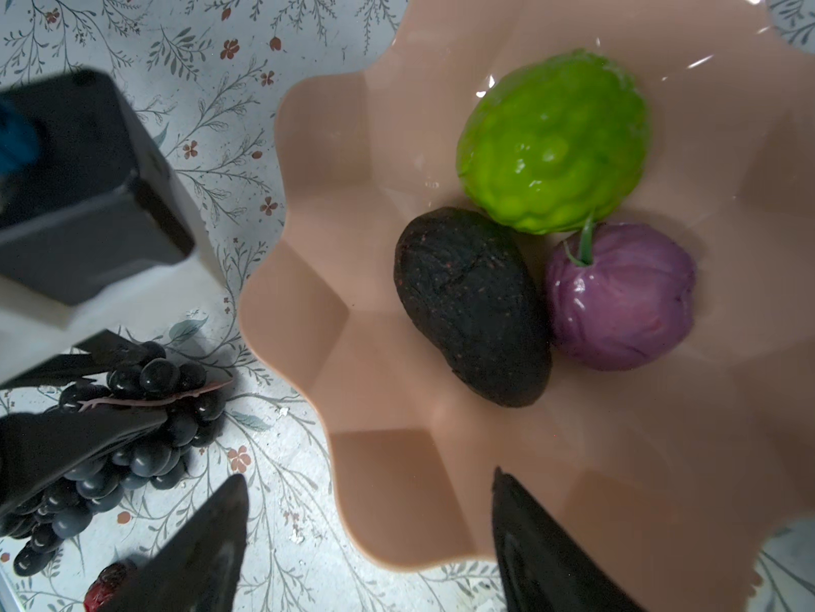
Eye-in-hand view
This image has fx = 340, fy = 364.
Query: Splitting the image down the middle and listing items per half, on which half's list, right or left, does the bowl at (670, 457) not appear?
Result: Left
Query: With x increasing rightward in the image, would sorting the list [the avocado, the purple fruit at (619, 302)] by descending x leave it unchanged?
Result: No
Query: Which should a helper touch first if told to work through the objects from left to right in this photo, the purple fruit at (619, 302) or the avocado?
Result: The avocado
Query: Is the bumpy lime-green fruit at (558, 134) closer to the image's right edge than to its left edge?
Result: Yes
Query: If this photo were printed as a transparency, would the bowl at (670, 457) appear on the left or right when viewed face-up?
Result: Right
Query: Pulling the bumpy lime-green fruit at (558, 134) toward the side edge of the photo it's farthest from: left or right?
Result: Left
